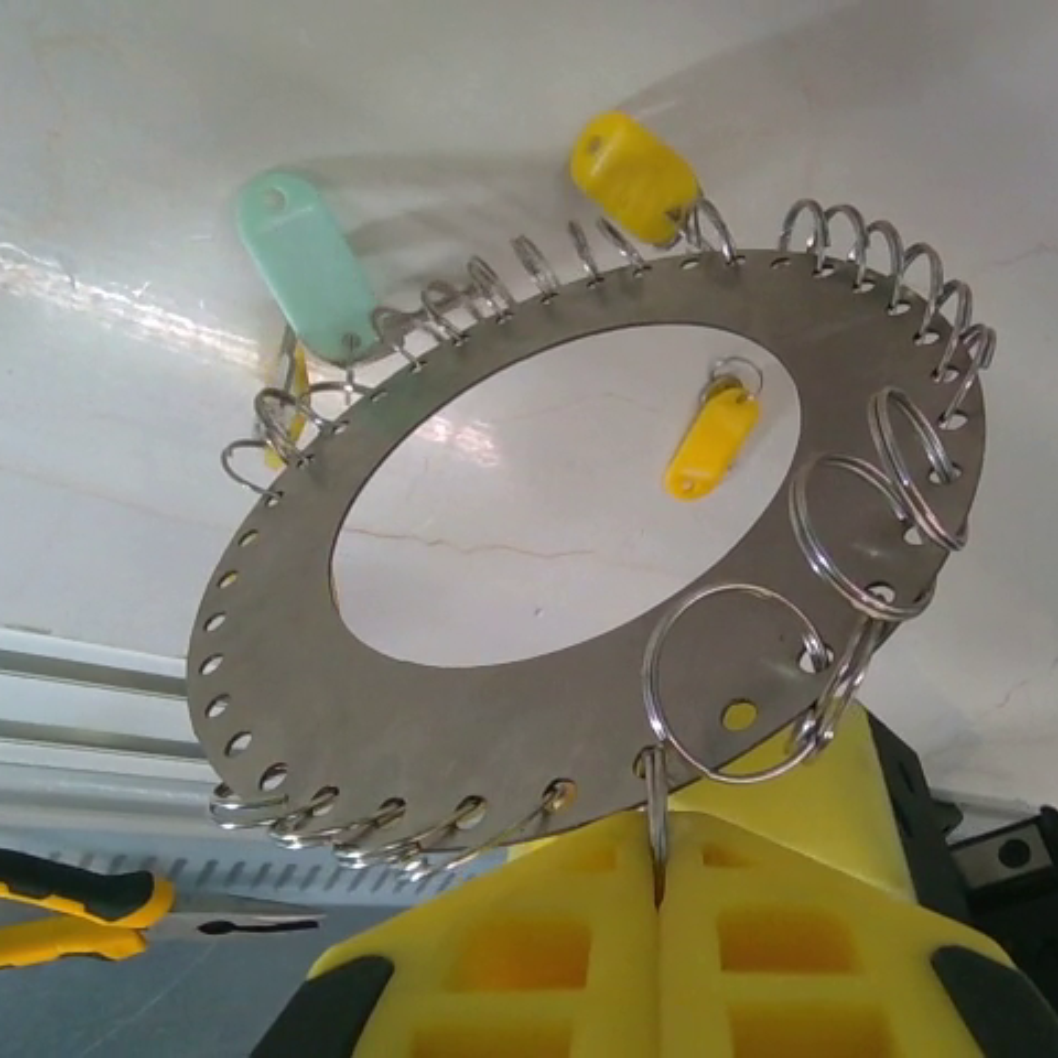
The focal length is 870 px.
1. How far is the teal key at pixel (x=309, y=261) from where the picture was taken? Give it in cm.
22.3 cm
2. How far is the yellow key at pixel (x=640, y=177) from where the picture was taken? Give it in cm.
23.4 cm
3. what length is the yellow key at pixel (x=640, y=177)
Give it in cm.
3.7 cm
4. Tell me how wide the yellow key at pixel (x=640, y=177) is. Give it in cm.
2.4 cm
